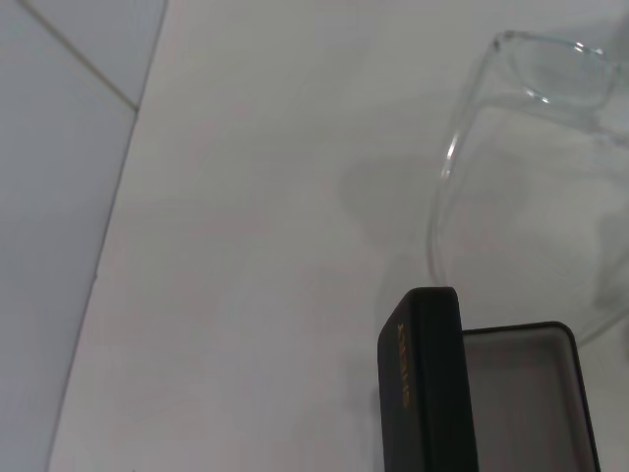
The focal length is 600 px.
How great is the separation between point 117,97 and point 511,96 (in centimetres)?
27.8

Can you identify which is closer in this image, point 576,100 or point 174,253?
point 576,100

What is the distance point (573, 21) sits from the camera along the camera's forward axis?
1.195 feet

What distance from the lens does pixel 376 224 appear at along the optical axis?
0.36m

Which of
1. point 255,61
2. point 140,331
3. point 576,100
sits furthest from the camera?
point 255,61

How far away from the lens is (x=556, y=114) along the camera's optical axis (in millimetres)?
343

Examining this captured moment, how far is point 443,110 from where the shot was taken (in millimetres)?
374

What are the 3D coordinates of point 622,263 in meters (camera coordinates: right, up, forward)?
(0.154, -0.012, 0.296)

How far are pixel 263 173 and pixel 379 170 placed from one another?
8.3 cm

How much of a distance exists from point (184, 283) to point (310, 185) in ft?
0.35

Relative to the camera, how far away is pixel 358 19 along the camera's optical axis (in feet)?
1.43

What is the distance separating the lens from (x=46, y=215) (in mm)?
380

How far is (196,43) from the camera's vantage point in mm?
490

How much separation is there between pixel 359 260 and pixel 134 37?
264 mm

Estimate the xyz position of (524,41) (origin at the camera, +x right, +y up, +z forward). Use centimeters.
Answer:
(13.3, 12.1, 37.2)

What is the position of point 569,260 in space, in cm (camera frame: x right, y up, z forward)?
(13.3, -1.1, 30.7)

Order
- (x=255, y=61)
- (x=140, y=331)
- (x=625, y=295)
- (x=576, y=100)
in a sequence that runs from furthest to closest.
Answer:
(x=255, y=61), (x=140, y=331), (x=576, y=100), (x=625, y=295)

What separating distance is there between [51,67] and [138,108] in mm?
88

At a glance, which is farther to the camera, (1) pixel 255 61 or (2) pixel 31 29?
(1) pixel 255 61

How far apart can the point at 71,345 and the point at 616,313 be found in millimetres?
321

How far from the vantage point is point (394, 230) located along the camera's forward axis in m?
0.35

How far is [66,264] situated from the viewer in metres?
0.39

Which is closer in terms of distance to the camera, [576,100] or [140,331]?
[576,100]
